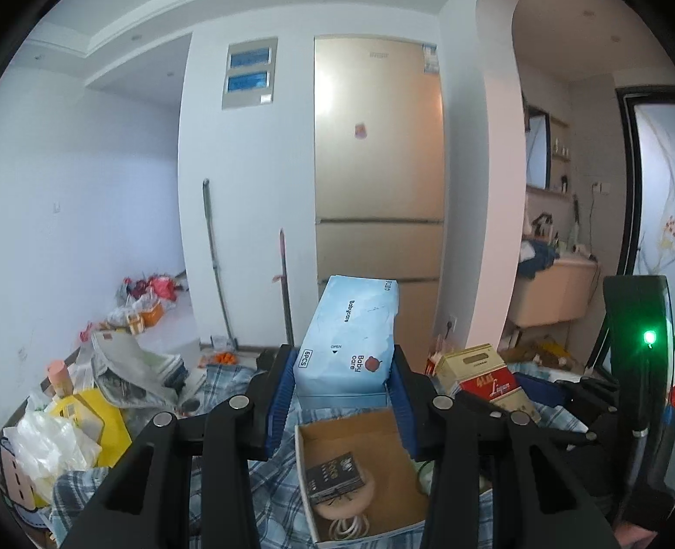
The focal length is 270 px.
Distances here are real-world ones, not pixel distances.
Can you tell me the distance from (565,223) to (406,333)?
1.619 m

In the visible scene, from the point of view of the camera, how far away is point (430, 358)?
133.4 centimetres

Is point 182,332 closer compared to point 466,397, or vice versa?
point 466,397

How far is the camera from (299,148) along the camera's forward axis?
4.568 ft

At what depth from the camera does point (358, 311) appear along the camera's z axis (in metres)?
0.129

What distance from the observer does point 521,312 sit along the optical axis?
1.238 metres

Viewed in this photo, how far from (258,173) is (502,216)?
1329 mm

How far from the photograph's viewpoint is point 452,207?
4.754 ft

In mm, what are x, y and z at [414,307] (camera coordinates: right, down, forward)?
(332, 144, 1118)

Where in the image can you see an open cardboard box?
(393, 428)

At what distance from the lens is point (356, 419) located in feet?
1.124

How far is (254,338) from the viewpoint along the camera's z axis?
1.759 meters

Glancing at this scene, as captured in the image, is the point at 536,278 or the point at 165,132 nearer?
the point at 536,278

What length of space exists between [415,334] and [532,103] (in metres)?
1.828

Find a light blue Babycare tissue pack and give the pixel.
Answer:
(351, 334)

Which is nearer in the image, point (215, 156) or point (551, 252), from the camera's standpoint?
point (551, 252)

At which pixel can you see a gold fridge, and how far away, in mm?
(379, 163), 949 mm

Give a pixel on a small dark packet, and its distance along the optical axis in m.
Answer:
(336, 472), 0.237 m

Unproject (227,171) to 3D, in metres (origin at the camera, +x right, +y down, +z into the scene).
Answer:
(-0.658, -0.620, 1.416)

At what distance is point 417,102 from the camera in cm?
86.9

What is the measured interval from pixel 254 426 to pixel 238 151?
162.9 cm
